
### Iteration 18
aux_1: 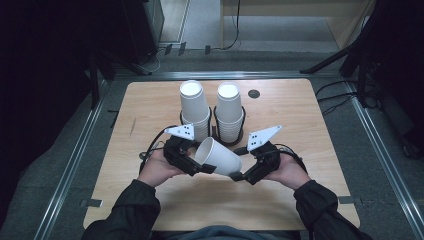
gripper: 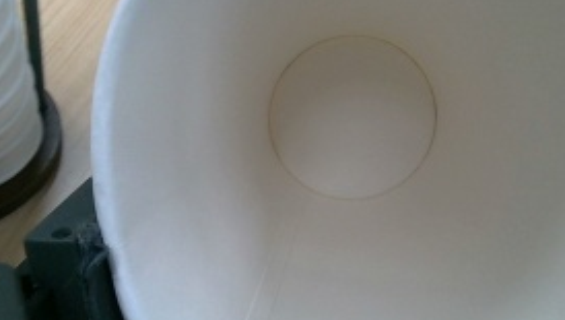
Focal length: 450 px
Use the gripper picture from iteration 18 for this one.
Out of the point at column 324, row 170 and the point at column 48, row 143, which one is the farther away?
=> The point at column 48, row 143.

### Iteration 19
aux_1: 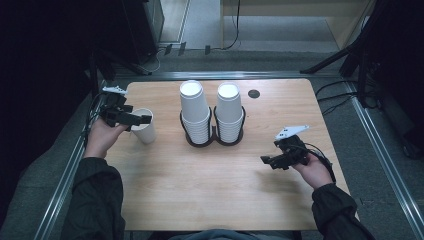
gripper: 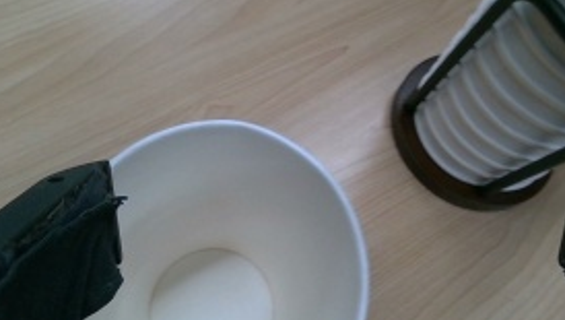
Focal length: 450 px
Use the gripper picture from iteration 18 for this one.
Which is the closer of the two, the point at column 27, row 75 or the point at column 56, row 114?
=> The point at column 27, row 75.
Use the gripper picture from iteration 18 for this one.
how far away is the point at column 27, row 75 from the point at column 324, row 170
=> 152 mm.
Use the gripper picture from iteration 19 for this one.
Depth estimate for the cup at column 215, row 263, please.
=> 230 mm.
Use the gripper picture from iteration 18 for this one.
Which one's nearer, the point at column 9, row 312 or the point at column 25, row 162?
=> The point at column 9, row 312.
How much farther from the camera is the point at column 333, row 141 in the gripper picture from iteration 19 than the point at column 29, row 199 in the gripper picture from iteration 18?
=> 48 mm.
